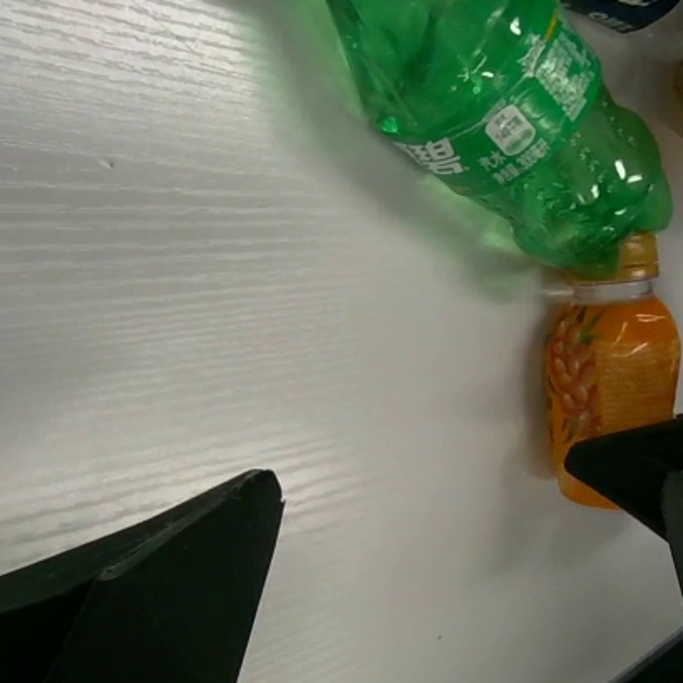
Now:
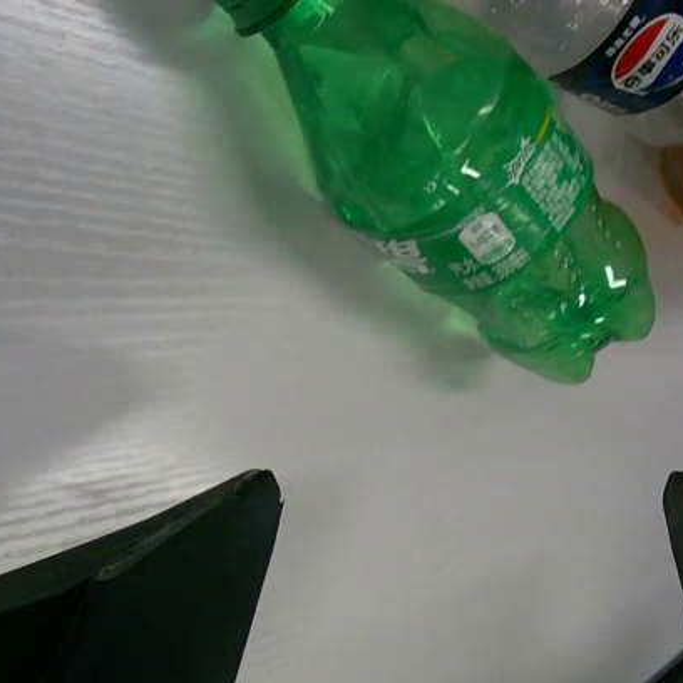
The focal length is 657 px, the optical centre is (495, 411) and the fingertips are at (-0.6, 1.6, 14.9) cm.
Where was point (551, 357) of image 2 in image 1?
[579, 251]
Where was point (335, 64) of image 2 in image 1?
out of view
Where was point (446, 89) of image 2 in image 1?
[465, 9]
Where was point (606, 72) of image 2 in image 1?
out of view
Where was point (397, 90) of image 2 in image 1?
[425, 17]
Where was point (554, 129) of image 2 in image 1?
[561, 29]
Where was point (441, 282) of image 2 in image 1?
[474, 180]
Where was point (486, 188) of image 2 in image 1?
[504, 83]
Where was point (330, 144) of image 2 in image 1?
[373, 66]
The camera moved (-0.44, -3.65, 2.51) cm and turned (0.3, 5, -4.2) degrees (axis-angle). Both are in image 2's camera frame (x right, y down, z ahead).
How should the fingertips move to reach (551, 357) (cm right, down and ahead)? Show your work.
In image 1: (579, 251)
Lens distortion: small
Corrected for the turn = (579, 251) rotated by (-0.3, -5, 4.2) degrees = (532, 260)
Disparity in y = 260 - 357 = -97 px
Pixels from centre = 260 - 411 = -151 px
Depth = (focal length * move down - pixels from centre * move ahead) / disparity = (657 * (-3.65) - (-151) * 2.51) / (-97) = (-2398.05 - (-379.01)) / (-97) = -2019.04 / (-97) = 20.8 cm
Right of the camera = (x - centre x) * depth / focal length = (551 - 495) * 20.8 / 657 = 1.8 cm
Down from the camera = (y - centre y) * depth / focal length = (357 - 411) * 20.8 / 657 = -1.7 cm
From the fingertips = (right, down, depth) - fingertips = (1.8, -1.7, 20.8) - (-0.6, 1.6, 14.9) = (2.4, -3.3, 5.9) cm
Would the fingertips close on that exact spot? no
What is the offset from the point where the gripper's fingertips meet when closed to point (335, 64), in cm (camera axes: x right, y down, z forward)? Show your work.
In image 1: out of view, so can't triangulate
Estimated depth ~ 13.8 cm
Right of the camera = (x - centre x) * depth / focal length = (335 - 495) * 13.8 / 657 = -3.4 cm
Down from the camera = (y - centre y) * depth / focal length = (64 - 411) * 13.8 / 657 = -7.3 cm
From the fingertips = (right, down, depth) - fingertips = (-3.4, -7.3, 13.8) - (-0.6, 1.6, 14.9) = (-2.8, -8.9, -1.1) cm
Would the fingertips close on that exact spot? no
